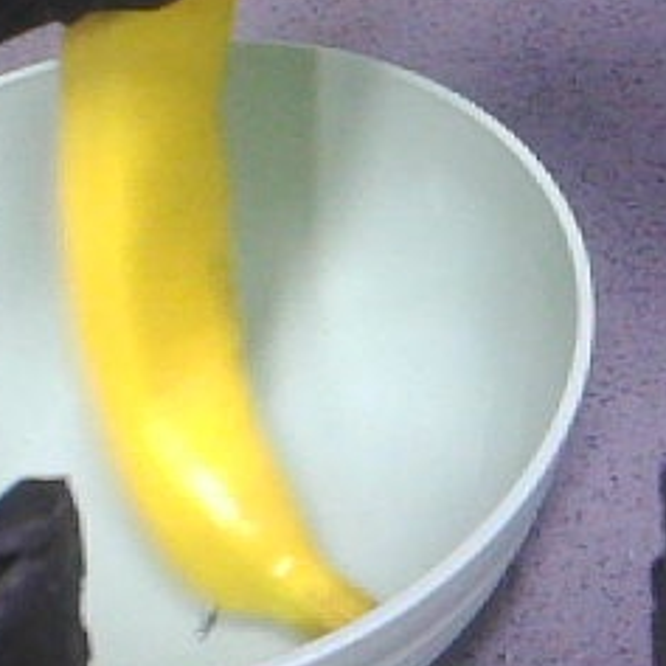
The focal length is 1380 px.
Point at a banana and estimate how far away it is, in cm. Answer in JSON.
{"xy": [141, 133], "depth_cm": 31.5}
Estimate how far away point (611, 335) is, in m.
0.413
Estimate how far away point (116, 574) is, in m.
0.349
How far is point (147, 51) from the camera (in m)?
0.305
